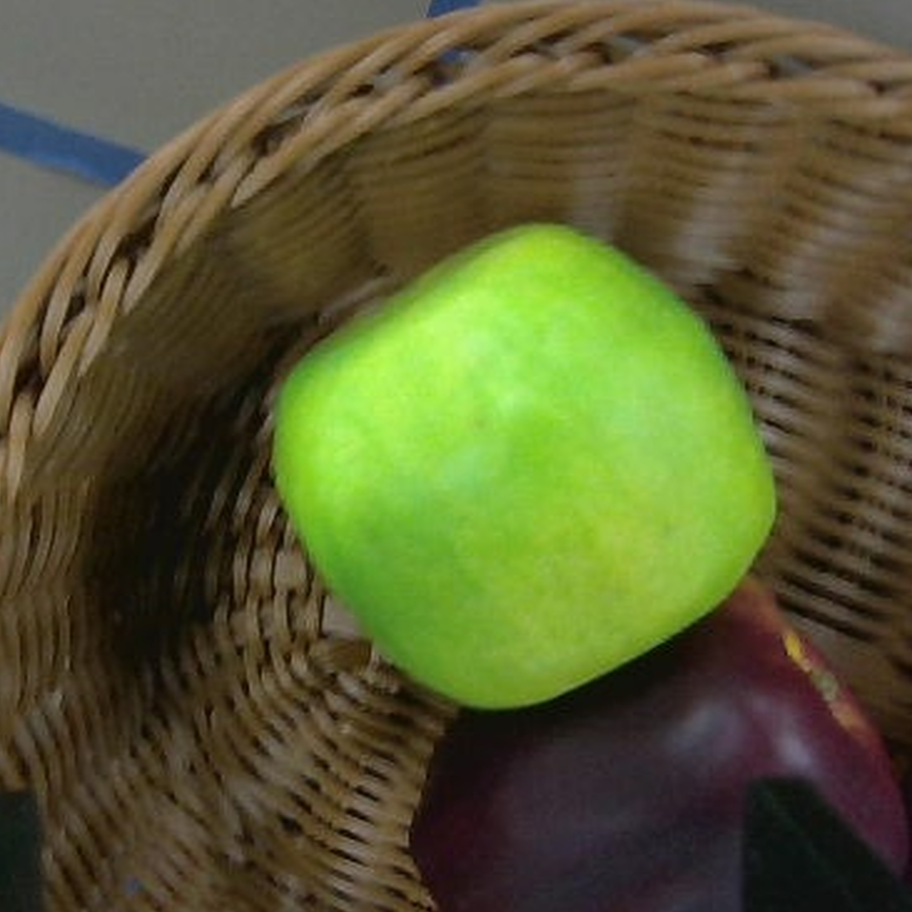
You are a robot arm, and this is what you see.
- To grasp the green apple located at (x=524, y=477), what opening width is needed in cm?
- Best guess: 7.6 cm.
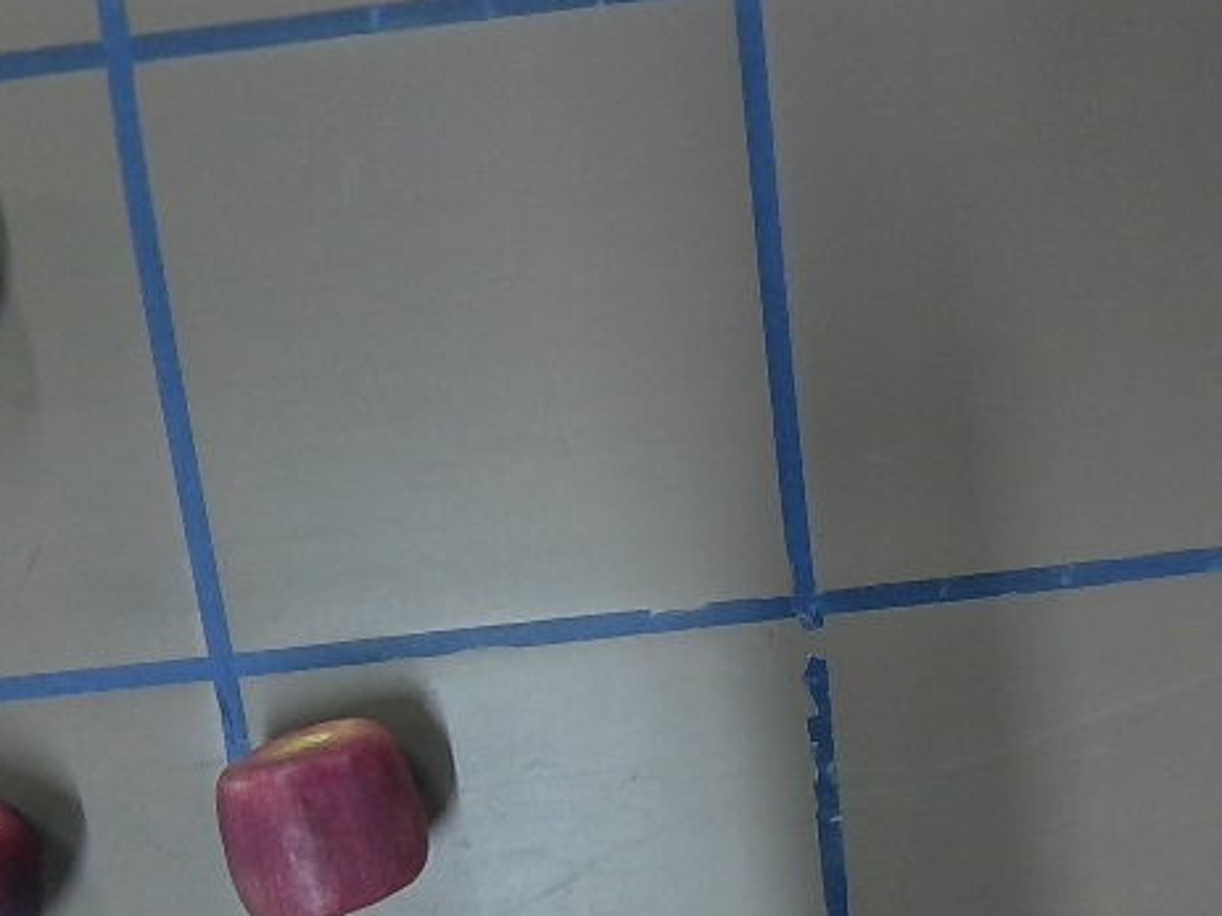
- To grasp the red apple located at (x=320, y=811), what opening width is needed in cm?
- Best guess: 7.2 cm.
